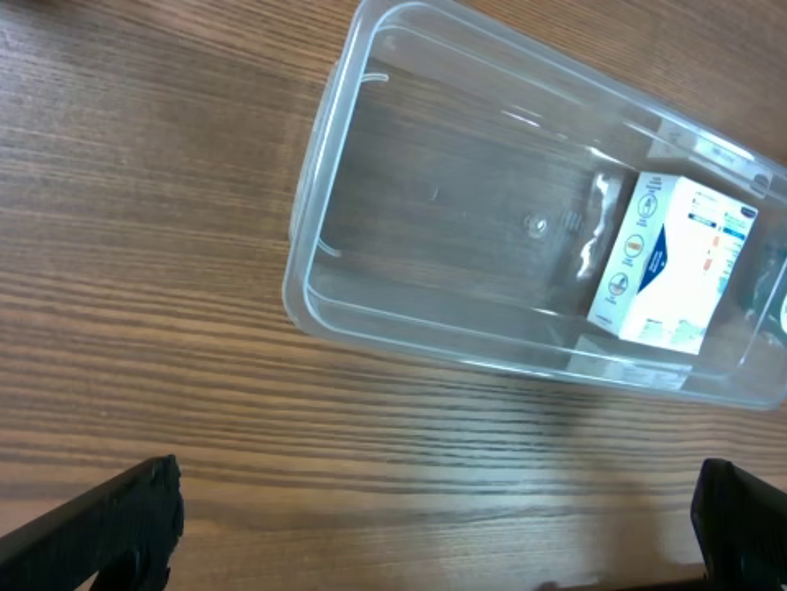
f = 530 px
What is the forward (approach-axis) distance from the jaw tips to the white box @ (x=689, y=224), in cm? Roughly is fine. 24 cm
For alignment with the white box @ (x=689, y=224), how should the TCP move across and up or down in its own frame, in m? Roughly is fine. Right by 0.15 m / down by 0.03 m
